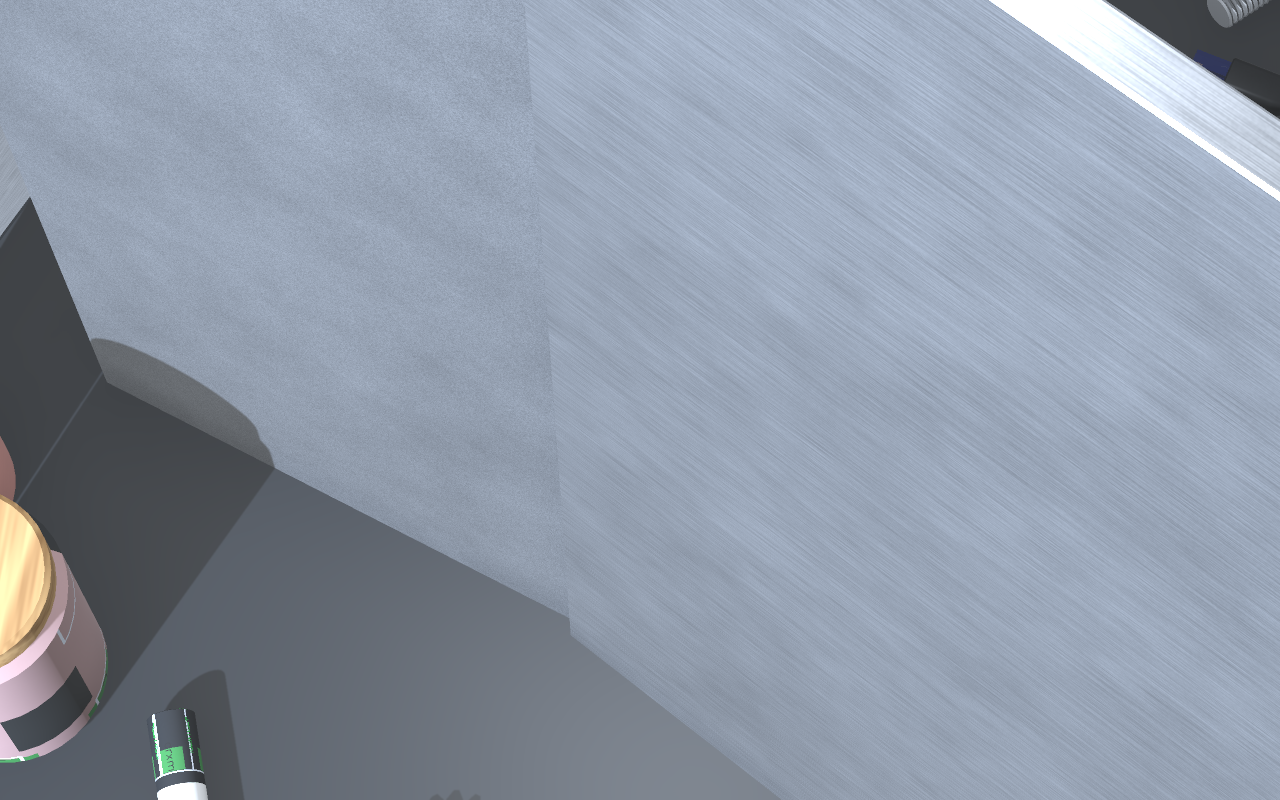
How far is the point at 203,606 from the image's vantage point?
1235mm

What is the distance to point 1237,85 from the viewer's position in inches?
51.32

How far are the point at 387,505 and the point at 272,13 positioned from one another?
385mm

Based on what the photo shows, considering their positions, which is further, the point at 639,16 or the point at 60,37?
the point at 60,37

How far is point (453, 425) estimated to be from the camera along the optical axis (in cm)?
109.8

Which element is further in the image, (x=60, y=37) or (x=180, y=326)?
(x=180, y=326)

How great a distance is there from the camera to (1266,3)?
132.2cm

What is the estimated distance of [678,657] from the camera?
1143 millimetres

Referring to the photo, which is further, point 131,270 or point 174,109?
point 131,270

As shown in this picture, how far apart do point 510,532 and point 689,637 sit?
95 millimetres

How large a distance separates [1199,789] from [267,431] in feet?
1.51

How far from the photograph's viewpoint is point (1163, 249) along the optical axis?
0.64 metres

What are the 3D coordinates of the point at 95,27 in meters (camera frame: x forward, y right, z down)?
(0.941, -0.160, -0.110)

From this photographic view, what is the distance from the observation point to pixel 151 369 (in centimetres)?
122.2

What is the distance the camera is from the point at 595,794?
1206mm

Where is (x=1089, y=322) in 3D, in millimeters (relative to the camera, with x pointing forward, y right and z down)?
(691, 97, -17)

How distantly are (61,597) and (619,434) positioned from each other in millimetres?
255
